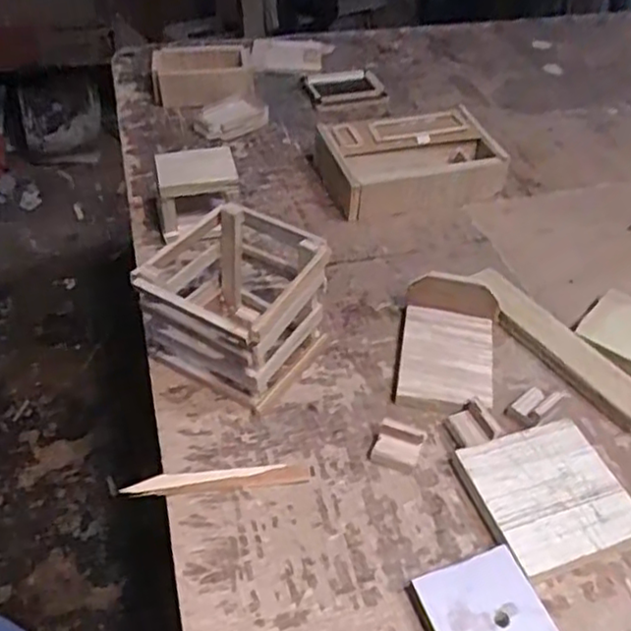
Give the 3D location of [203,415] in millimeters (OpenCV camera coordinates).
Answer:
(-102, 91, 614)

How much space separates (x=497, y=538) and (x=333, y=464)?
14.5 centimetres

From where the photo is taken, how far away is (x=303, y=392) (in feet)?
2.083

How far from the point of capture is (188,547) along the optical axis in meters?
0.525

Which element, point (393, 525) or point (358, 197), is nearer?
point (393, 525)

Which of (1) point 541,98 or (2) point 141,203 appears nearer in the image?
(2) point 141,203

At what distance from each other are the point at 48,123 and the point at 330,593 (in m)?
1.978

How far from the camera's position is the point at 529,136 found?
3.115ft

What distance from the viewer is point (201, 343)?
1.922 ft

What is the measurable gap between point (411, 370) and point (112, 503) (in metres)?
0.910

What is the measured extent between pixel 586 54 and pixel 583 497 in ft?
2.949

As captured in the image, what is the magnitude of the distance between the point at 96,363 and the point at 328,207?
956 mm

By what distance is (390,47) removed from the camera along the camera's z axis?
1162 mm

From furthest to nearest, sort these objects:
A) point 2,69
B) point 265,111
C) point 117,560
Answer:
point 2,69 → point 117,560 → point 265,111

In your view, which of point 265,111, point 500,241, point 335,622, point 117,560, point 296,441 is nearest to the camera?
point 335,622

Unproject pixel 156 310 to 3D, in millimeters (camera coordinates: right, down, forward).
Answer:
(-137, -5, 581)

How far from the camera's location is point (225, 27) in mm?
2041

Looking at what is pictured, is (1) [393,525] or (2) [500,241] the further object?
(2) [500,241]

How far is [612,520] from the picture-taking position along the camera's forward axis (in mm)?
525

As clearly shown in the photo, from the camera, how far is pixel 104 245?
1803mm

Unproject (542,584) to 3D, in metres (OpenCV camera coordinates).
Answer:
(0.171, 0.203, 0.506)

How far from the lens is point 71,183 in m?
2.165

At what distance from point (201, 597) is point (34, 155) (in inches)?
83.55
